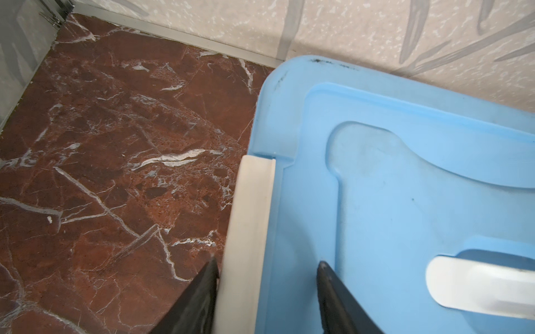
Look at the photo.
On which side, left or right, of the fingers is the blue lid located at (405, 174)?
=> right
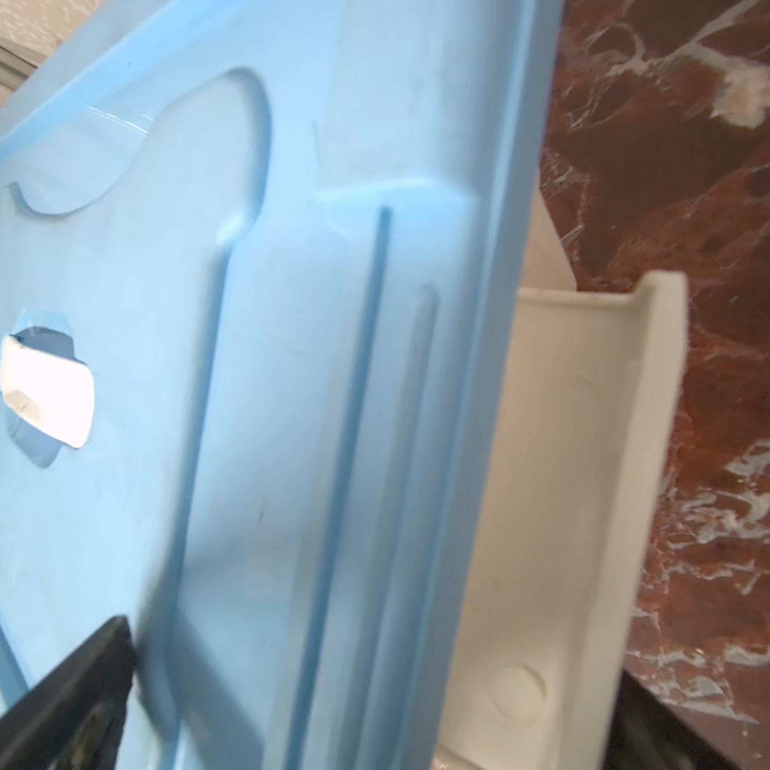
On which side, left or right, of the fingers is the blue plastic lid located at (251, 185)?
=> left
